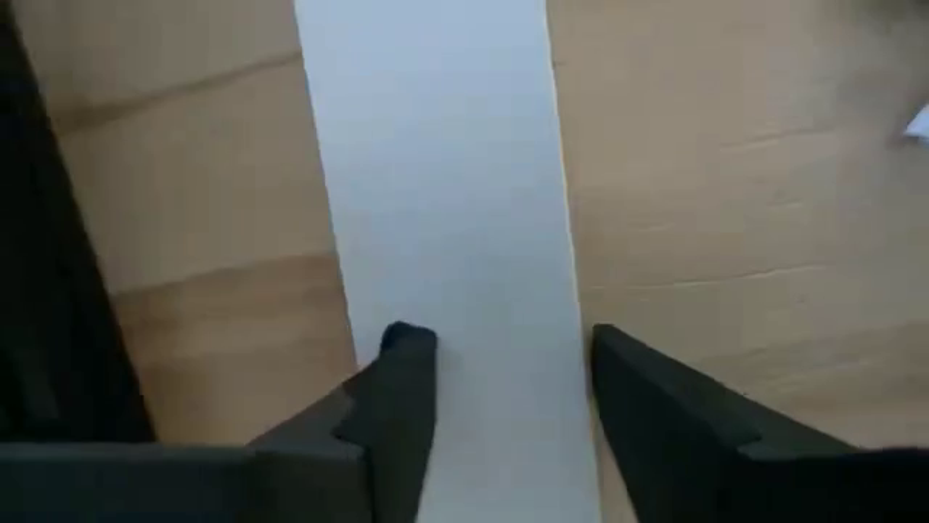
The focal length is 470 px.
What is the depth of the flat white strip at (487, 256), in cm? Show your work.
True size: about 5.1 cm
Edges: (342, 273), (571, 247)
Size in pixels = sqrt((571 - 342)^2 + (273 - 247)^2) = 230 px
Depth = focal length * true size / size in pixels = 470 * 5.1 / 230 = 10.4 cm
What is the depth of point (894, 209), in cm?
9.4
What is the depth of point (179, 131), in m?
0.109
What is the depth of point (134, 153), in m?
0.111
